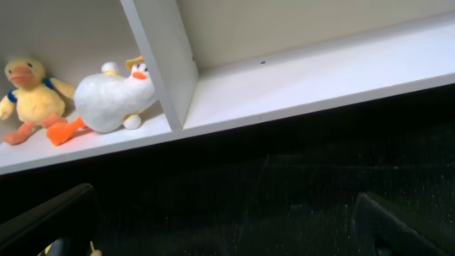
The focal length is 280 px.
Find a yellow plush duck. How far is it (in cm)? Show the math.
Location: (40, 105)
Opposite edges: (27, 138), (42, 66)
Size in the image = √((42 - 27)² + (138 - 66)²) = 74 px
Physical size ≈ 11.2 cm
Depth = focal length × physical size / size in the image = 280 × 11.2 / 74 = 42.4 cm
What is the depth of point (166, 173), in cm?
40.1
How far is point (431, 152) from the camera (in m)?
0.311
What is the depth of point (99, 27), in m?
0.416
